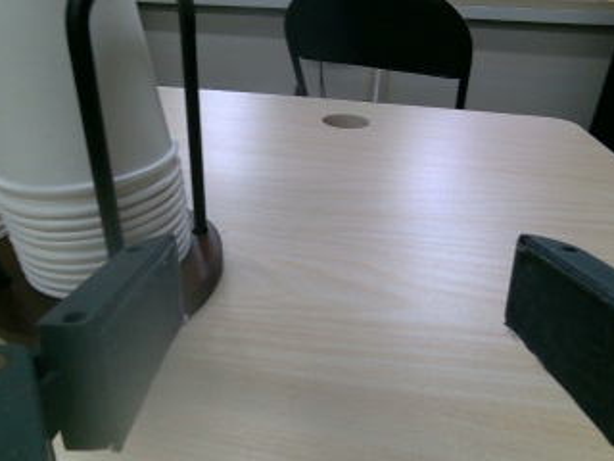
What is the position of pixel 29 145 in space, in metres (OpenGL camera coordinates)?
(-0.094, 0.029, -0.140)

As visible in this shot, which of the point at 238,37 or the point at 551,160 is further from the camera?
the point at 238,37

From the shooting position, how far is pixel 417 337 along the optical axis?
176mm

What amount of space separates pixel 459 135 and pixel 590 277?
362 millimetres

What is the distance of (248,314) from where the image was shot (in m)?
0.186

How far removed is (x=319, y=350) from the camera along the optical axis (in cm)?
16.9

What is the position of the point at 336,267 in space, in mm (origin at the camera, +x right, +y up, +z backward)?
(15, -19, -217)

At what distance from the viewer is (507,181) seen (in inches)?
12.51

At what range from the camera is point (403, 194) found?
11.45 inches

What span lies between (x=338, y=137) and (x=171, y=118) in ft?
0.567

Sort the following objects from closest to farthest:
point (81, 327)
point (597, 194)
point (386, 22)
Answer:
point (81, 327) < point (597, 194) < point (386, 22)

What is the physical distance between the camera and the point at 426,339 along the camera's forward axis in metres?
0.175

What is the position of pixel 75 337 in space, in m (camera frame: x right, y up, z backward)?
(-0.036, -0.016, -0.064)

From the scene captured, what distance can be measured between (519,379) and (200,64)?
1.644 m

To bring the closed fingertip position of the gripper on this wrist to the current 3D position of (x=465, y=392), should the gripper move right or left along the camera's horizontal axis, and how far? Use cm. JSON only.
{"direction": "right", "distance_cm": 4.9}

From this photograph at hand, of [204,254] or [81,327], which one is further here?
[204,254]

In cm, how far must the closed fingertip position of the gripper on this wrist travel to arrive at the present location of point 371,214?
15.8

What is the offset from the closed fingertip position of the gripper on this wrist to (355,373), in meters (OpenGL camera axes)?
(0.010, -0.048, -0.047)

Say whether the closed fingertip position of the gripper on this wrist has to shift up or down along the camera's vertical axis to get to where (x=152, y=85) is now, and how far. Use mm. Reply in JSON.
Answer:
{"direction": "up", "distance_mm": 64}

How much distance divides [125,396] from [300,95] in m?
1.156

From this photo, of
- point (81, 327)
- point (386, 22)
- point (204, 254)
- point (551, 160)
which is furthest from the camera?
point (386, 22)

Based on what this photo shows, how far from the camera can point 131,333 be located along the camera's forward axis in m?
0.077

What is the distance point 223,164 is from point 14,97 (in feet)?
0.642

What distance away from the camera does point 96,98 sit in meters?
0.127

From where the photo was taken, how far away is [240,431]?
138 mm

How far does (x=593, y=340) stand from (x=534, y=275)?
1.8 cm

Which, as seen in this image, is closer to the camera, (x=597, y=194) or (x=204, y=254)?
(x=204, y=254)
